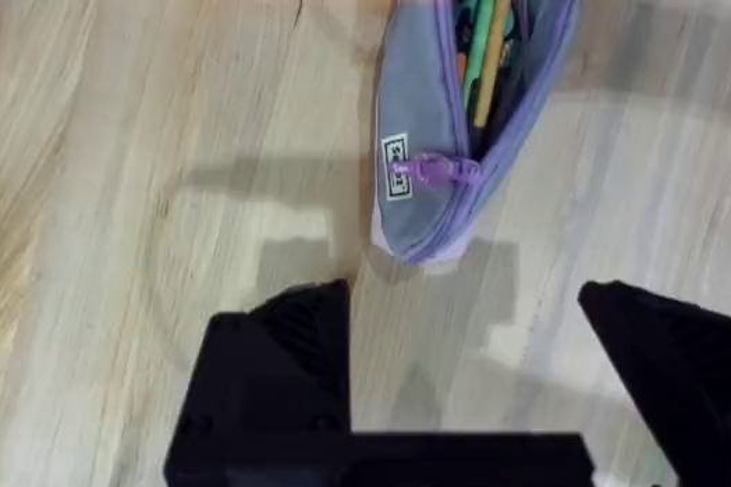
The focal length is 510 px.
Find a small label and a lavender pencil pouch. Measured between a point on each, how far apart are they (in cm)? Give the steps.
Small label: pixel (400, 192), depth ≈ 31.5 cm
Lavender pencil pouch: pixel (443, 167), depth ≈ 28.1 cm
Difference across the image ≈ 2.3 cm
Depth difference = 31.5 − 28.1 = 3.4 cm
Distance = √(difference across the image² + depth difference²) = √(2.3² + 3.4²) = 4.1 cm
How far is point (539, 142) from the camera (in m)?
0.38
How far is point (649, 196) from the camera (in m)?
0.38
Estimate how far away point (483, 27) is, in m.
0.33
